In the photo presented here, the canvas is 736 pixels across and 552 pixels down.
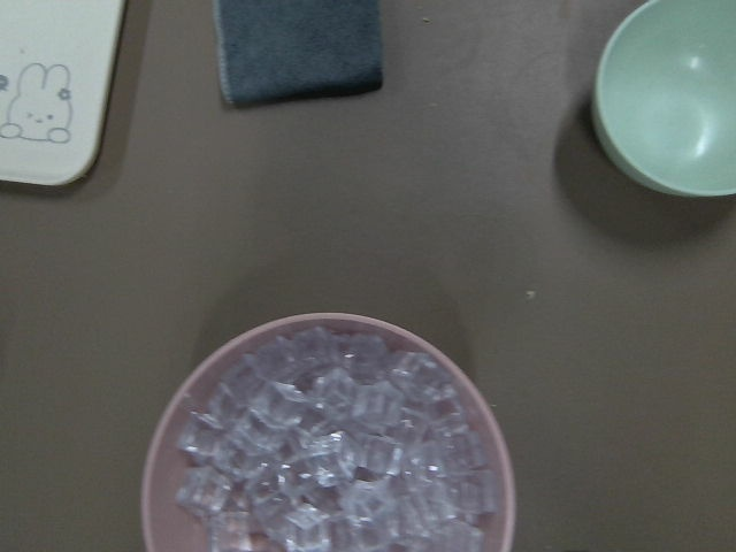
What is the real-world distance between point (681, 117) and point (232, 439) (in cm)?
37.1

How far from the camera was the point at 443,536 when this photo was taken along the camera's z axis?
302 millimetres

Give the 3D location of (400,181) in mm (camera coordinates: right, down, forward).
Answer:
(23, -69, 393)

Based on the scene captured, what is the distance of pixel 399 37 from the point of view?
1.319 feet

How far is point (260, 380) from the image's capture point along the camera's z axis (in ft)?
1.024

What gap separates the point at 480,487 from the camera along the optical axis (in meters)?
0.298

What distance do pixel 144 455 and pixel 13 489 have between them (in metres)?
0.104

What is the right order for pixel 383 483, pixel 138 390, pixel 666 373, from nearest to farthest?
pixel 383 483
pixel 666 373
pixel 138 390

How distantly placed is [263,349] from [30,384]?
21.9 cm

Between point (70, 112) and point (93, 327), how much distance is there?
0.169 meters

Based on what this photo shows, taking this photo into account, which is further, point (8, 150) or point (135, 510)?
point (8, 150)

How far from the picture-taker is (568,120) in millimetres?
387

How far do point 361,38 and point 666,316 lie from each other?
0.969 ft

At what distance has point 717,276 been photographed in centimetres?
37.1

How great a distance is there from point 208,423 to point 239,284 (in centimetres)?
11.6

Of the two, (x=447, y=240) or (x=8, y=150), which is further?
(x=8, y=150)

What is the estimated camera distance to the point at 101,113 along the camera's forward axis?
0.412 metres

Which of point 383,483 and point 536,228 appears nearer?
point 383,483

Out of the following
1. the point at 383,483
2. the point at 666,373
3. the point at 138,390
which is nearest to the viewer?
the point at 383,483

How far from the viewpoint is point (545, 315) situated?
37.7 cm

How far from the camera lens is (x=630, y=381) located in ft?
1.210

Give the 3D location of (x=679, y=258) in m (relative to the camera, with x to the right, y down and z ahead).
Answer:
(0.218, -0.011, 0.374)

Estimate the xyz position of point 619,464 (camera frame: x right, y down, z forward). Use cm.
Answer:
(17.1, 13.0, 36.4)
